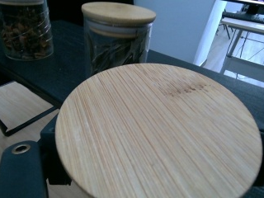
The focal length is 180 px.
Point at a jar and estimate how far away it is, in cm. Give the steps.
Location: (160, 133)
Endpoints: (55, 130), (258, 130)
Size in the image = 258 − 55 = 203 px
Real size ≈ 7.8 cm
Distance from the camera = focal length × real size / size in the image = 180 × 7.8 / 203 = 6.9 cm
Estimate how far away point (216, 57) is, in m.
2.623
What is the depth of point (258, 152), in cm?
6.2
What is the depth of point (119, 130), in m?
0.068
